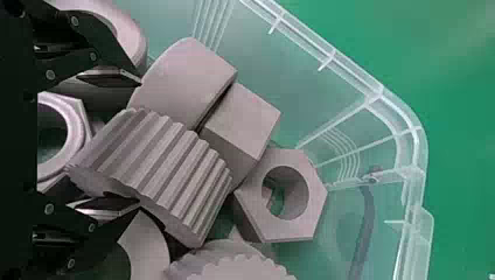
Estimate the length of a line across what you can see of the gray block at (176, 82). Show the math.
Actual size ≈ 4.9 cm
Edges: (152, 65), (210, 108)
Size in the image = sqrt((210 - 152)^2 + (108 - 65)^2) = 72 px
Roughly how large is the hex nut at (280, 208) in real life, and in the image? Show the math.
Actual size ≈ 8.3 cm
Edges: (280, 149), (280, 242)
Size in the image = 242 - 149 = 93 px
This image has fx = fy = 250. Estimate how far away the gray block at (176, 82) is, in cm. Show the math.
Depth = focal length * actual size / size in the image = 250 * 4.9 / 72 = 17.0 cm
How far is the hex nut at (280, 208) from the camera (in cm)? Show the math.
Depth = focal length * actual size / size in the image = 250 * 8.3 / 93 = 22.3 cm
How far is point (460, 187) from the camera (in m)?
0.411
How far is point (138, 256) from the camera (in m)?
0.169
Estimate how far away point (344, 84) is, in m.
0.201
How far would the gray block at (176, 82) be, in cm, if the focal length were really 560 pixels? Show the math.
Depth = focal length * actual size / size in the image = 560 * 4.9 / 72 = 38.1 cm
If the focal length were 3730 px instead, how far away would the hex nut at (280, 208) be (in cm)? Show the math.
Depth = focal length * actual size / size in the image = 3730 * 8.3 / 93 = 332.9 cm
